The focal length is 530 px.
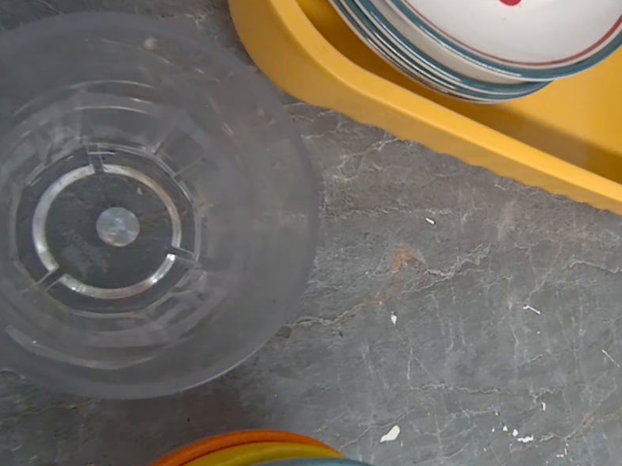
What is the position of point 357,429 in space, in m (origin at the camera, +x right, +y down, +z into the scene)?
(0.024, 0.089, 0.255)

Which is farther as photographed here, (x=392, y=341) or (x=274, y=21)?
(x=392, y=341)

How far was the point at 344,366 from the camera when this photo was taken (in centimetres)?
25.5

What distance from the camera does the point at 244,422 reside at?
237 millimetres

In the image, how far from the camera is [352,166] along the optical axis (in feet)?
0.862

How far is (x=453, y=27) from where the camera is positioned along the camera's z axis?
241 millimetres

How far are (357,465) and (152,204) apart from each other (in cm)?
12.7

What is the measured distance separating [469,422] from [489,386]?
0.023m

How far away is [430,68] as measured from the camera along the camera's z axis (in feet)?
0.767

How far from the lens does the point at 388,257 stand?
0.267 meters

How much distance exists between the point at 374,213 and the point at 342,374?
0.075 meters

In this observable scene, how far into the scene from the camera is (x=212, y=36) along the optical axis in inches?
9.46

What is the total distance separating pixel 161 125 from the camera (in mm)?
228

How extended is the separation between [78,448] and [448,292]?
17.4cm

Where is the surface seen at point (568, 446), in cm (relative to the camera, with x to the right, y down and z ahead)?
(16.6, 13.1, 31.2)

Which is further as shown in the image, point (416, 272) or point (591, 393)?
point (591, 393)

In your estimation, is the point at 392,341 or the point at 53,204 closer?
the point at 53,204

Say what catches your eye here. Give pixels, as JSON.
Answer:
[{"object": "clear cup", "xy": [113, 208]}]
